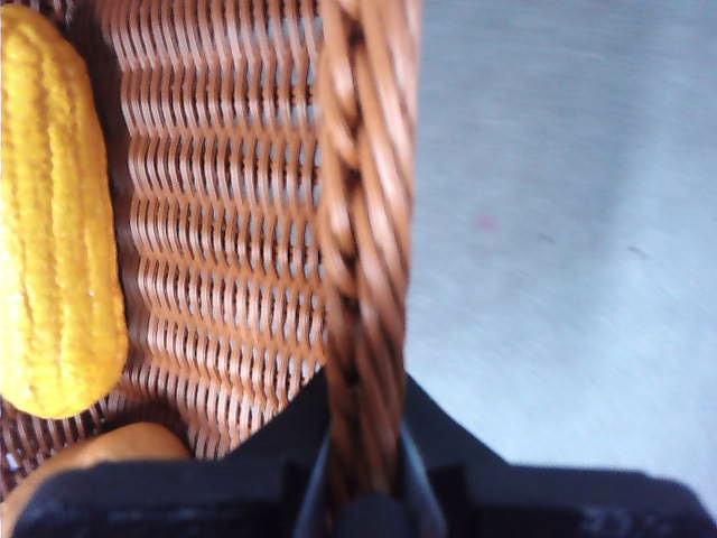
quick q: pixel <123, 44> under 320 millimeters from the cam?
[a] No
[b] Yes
b
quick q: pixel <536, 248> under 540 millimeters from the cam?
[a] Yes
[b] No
a
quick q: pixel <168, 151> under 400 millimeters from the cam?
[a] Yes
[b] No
a
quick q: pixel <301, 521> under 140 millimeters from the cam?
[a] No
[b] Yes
b
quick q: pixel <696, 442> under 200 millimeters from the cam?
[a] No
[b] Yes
a
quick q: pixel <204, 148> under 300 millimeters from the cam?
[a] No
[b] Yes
b
